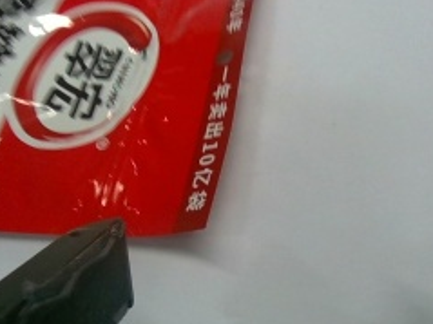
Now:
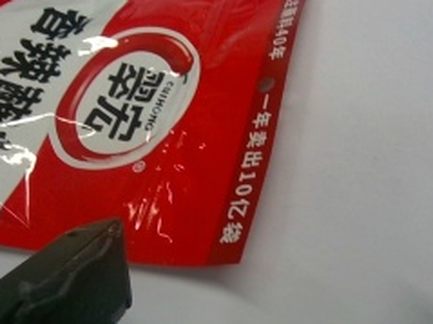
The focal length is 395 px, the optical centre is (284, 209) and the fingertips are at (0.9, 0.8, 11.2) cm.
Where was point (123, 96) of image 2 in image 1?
[81, 75]
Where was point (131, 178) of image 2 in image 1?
[95, 155]
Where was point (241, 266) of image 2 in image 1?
[207, 232]
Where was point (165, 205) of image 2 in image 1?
[131, 179]
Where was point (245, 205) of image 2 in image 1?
[209, 174]
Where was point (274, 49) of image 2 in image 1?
[231, 22]
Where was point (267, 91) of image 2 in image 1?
[225, 63]
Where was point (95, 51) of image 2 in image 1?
[49, 30]
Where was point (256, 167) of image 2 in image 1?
[218, 137]
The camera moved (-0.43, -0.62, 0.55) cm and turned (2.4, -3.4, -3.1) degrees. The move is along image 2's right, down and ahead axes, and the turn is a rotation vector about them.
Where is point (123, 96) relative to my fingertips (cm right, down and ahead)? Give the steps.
Same point in image 1: (81, 75)
Lens distortion: small
With the camera's turn undone = (81, 75) rotated by (-2.4, 3.4, 3.1) degrees = (119, 87)
Shift in y = 87 - 96 = -9 px, too small to triangulate
Estimated depth ≈ 17.7 cm
Right of the camera = (x - centre x) × depth / focal length = (123 - 284) × 17.7 / 395 = -7.2 cm
Down from the camera = (y - centre y) × depth / focal length = (96 - 209) × 17.7 / 395 = -5.1 cm
Offset = (right, down, depth) - fingertips = (-7.2, -5.1, 17.7) - (0.9, 0.8, 11.2) = (-8.1, -5.9, 6.5) cm
Between the fingers? no
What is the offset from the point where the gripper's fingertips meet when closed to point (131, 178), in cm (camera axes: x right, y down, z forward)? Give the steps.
Same point in image 1: (95, 155)
Lens distortion: small
With the camera's turn undone = (95, 155) rotated by (-2.4, 3.4, 3.1) degrees = (127, 164)
Shift in y = 164 - 178 = -14 px
Pixels from centre = 164 - 209 = -45 px
Depth = (focal length × move down - pixels from centre × move ahead) / shift = (395 × (-0.62) - (-45) × 0.55) / (-14) = (-244.9 - (-24.75)) / (-14) = -220.15 / (-14) = 15.7 cm
Right of the camera = (x - centre x) × depth / focal length = (131 - 284) × 15.7 / 395 = -6.1 cm
Down from the camera = (y - centre y) × depth / focal length = (178 - 209) × 15.7 / 395 = -1.2 cm
Offset = (right, down, depth) - fingertips = (-6.1, -1.2, 15.7) - (0.9, 0.8, 11.2) = (-7.0, -2.0, 4.5) cm
Between the fingers? no
